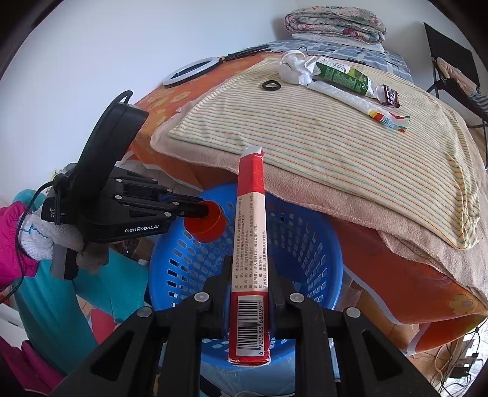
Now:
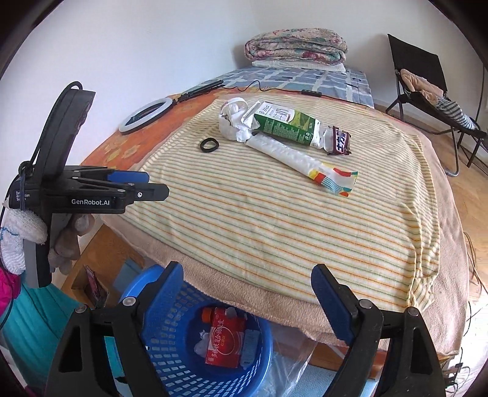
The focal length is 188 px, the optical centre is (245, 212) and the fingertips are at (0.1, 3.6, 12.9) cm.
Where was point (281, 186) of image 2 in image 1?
[347, 118]
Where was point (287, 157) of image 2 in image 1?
[348, 99]
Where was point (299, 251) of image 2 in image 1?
[371, 165]
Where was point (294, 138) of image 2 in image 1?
[352, 86]
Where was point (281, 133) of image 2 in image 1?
[340, 81]
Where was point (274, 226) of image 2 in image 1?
[346, 144]
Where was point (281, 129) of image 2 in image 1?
[340, 77]
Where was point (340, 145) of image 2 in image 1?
[391, 98]
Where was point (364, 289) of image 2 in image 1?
[428, 208]
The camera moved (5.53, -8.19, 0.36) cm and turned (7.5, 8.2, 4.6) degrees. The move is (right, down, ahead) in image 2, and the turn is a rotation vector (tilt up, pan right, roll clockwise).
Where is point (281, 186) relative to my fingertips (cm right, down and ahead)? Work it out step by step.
Match in image 1: (347, 118)
Lens distortion: too large to triangulate
Depth ≈ 25.2 cm
Right of the camera = (x - centre x) × depth / focal length = (281 - 245) × 25.2 / 188 = 4.8 cm
Down from the camera = (y - centre y) × depth / focal length = (186 - 212) × 25.2 / 188 = -3.5 cm
Offset = (right, down, depth) - fingertips = (4.8, -3.5, 25.2) - (0.1, 3.6, 12.9) = (4.7, -7.1, 12.3) cm
Would closing now pinch that exact spot? no
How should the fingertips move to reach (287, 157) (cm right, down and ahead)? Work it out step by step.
Match in image 1: (348, 99)
Lens distortion: too large to triangulate
Depth ≈ 27.5 cm
Right of the camera ≈ 6.4 cm
Down from the camera ≈ -8.4 cm
Offset = (right, down, depth) - fingertips = (6.4, -8.4, 27.5) - (0.1, 3.6, 12.9) = (6.3, -12.0, 14.6) cm
Would closing now pinch that exact spot? no
